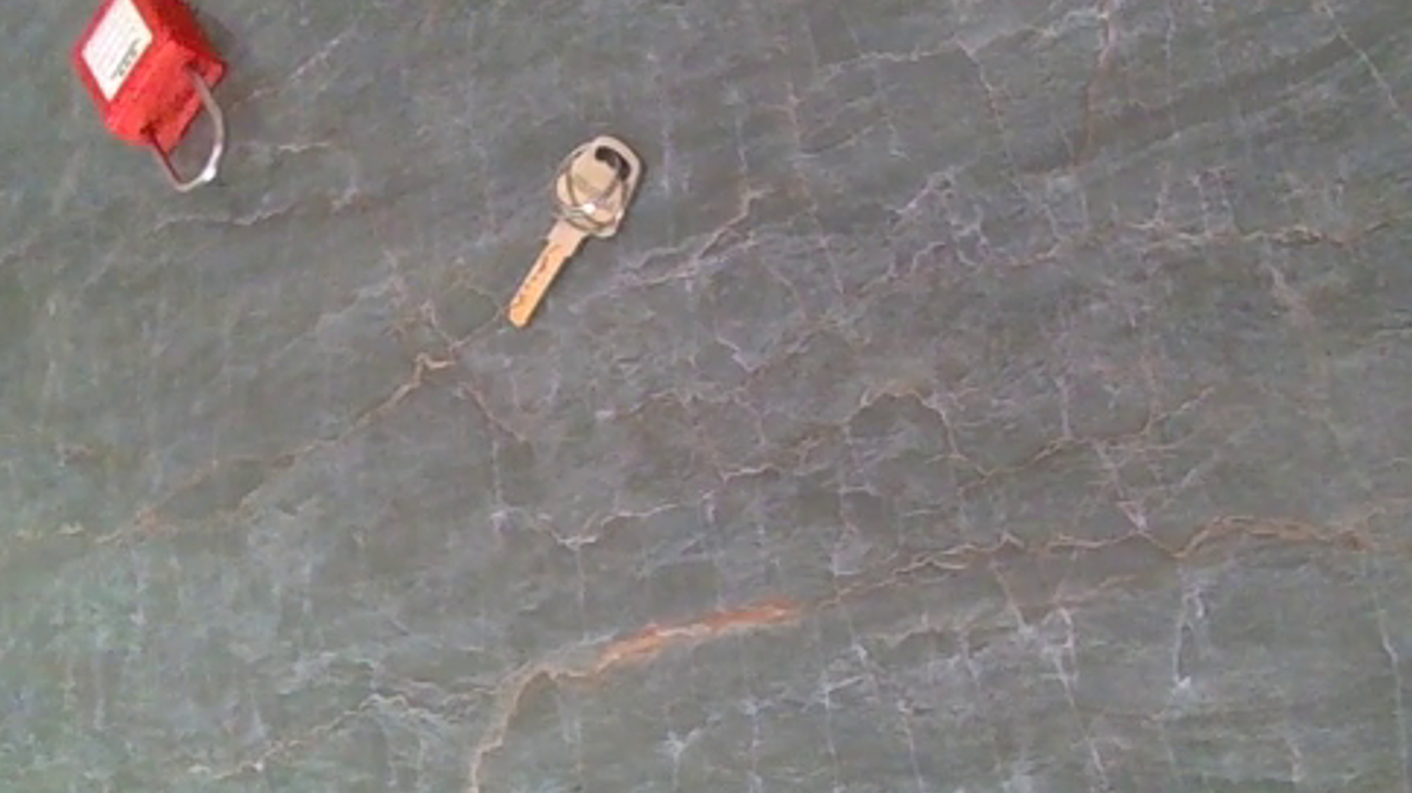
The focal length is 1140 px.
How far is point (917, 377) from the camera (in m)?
0.24
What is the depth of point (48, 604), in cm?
38.1
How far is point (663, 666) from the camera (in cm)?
25.9
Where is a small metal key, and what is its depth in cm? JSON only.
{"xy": [596, 185], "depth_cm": 28.4}
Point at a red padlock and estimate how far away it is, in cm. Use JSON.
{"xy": [147, 62], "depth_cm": 35.9}
